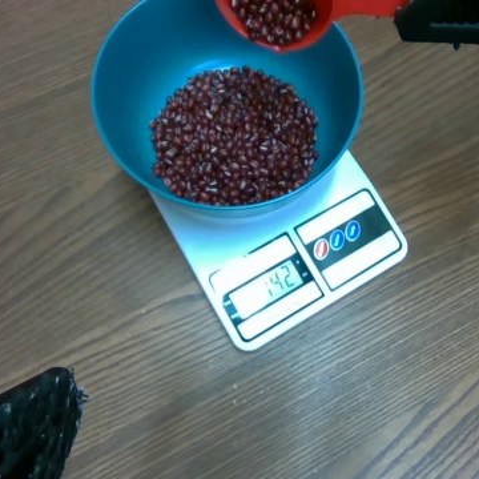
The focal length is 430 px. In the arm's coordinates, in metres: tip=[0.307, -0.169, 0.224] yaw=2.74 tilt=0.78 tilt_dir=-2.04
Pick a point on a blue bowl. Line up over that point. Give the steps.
Blue bowl: at (172, 40)
Where the gripper would land: (267, 386)
Error right in the image ≈ -0.076 m
Error up in the image ≈ 0.237 m
Image right, in the arm's axes = (cos(yaw), sin(yaw)) = (cos(2.74), sin(2.74)) = (-0.920, 0.391)
Image up, in the arm's axes = (-sin(yaw), cos(yaw)) = (-0.391, -0.920)
Move = error right · image right + error up · image up = -0.076 · (-0.920, 0.391) + 0.237 · (-0.391, -0.920) = (-0.023, -0.248) m
Target = tip + move = (0.307, -0.169) + (-0.023, -0.248) = (0.284, -0.417) m
Distance to move = √((-0.023)² + (-0.248)²) = 0.249 m
Lined up before moving (within 0.02 m)? 0.249 ≥ 0.02, so no
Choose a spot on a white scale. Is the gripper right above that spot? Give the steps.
White scale: at (278, 261)
Where the gripper would land: (267, 386)
Error right in the image ≈ 0.006 m
Error up in the image ≈ 0.088 m
Image right, in the arm's axes = (cos(yaw), sin(yaw)) = (cos(2.74), sin(2.74)) = (-0.920, 0.391)
Image up, in the arm's axes = (-sin(yaw), cos(yaw)) = (-0.391, -0.920)
Move = error right · image right + error up · image up = 0.006 · (-0.920, 0.391) + 0.088 · (-0.391, -0.920) = (-0.040, -0.079) m
Target = tip + move = (0.307, -0.169) + (-0.040, -0.079) = (0.267, -0.248) m
Distance to move = √((-0.040)² + (-0.079)²) = 0.089 m
Lined up (within 0.02 m)? 0.089 ≥ 0.02, so no
